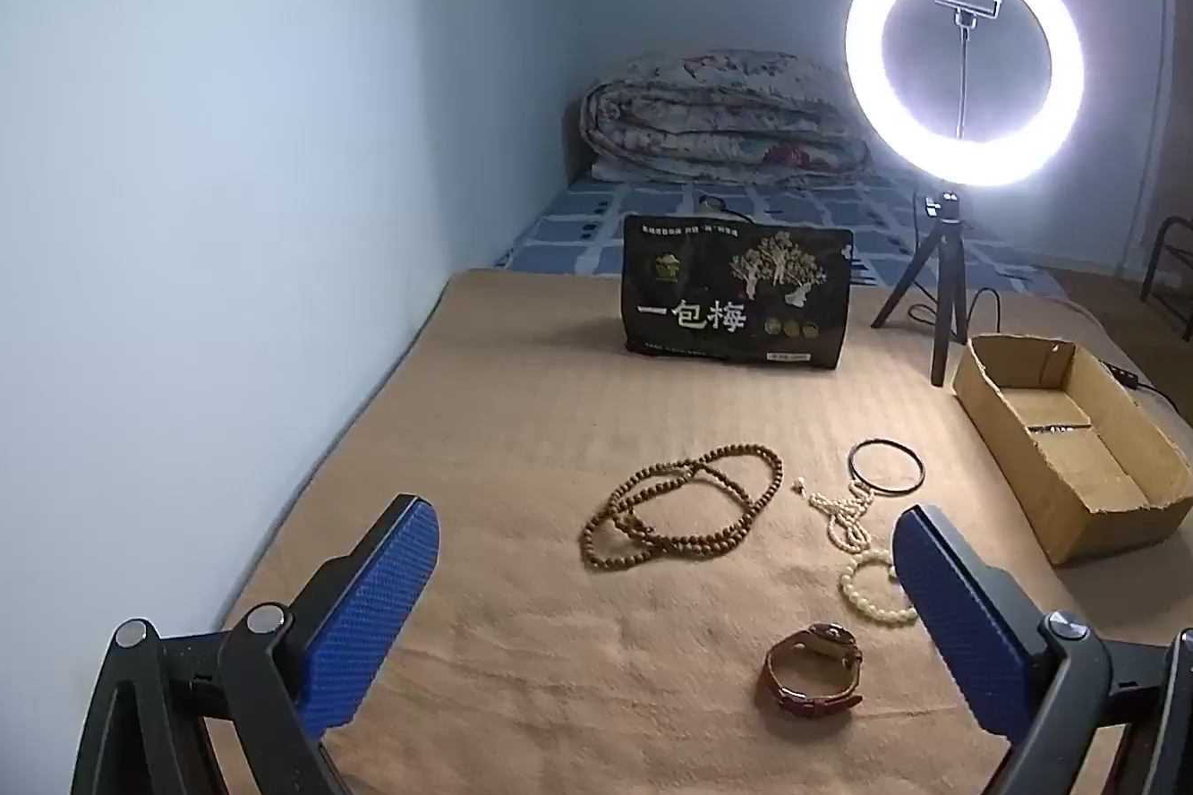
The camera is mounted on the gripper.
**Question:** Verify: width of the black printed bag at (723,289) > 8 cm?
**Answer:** Yes.

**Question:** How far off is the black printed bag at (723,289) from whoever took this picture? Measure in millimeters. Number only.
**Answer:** 557

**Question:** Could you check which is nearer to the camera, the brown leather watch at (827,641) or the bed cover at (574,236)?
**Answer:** brown leather watch

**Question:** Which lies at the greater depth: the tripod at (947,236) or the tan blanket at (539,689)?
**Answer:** tripod

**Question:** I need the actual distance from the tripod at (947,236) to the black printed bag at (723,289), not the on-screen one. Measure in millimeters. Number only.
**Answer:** 254

